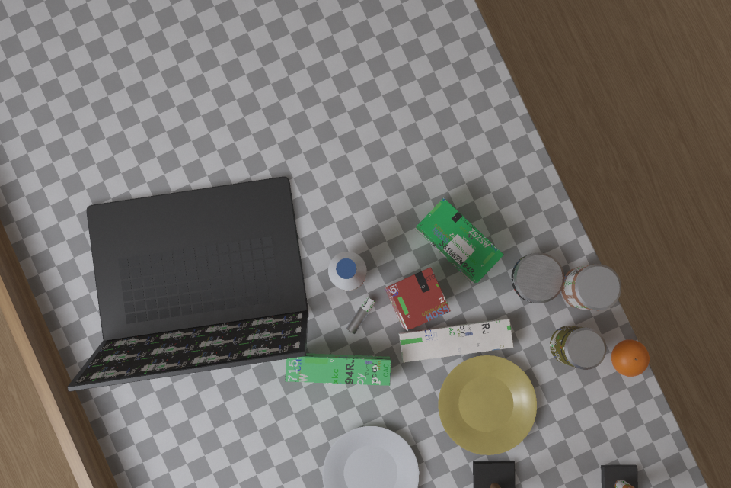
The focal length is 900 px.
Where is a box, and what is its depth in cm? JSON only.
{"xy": [455, 340], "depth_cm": 149.8}
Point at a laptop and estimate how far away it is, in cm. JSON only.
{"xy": [196, 283], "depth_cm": 152.8}
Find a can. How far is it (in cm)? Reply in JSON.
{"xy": [578, 347], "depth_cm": 141.3}
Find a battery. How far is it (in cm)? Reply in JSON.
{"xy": [360, 315], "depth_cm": 152.0}
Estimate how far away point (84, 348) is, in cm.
153.4
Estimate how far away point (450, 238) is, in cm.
147.0
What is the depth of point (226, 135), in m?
1.557
